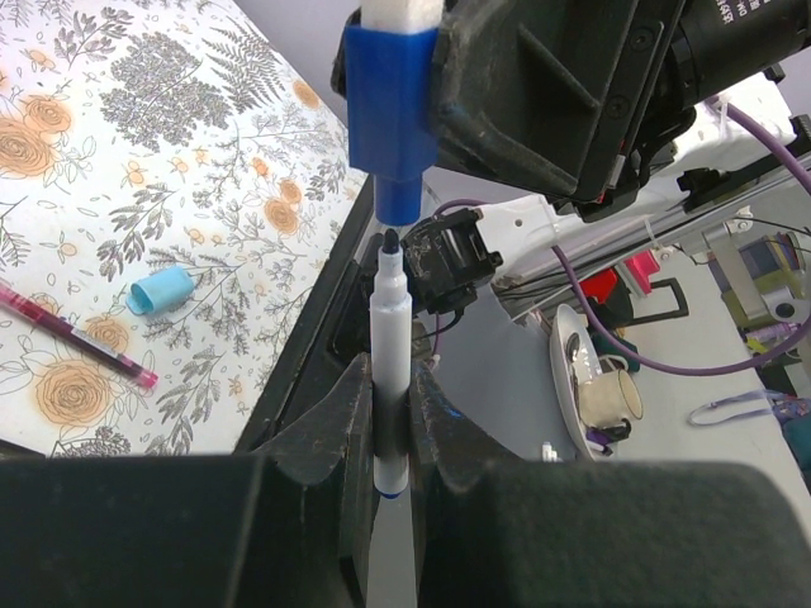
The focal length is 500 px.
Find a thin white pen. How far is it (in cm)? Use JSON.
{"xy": [389, 303], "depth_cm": 10.9}
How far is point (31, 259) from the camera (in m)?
0.304
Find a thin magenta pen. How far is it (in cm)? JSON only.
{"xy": [117, 361], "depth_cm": 31.3}
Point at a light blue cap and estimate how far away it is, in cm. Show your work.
Pixel: (165, 290)
Opposite edges: (129, 305), (190, 278)
Span in the image = √((190 - 129)² + (305 - 278)²) = 67 px
Actual span ≈ 4.5 cm
Distance = focal length × actual span / span in the image = 500 × 4.5 / 67 = 33.6 cm
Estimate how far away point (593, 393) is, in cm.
84.3
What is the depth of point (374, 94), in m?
0.077
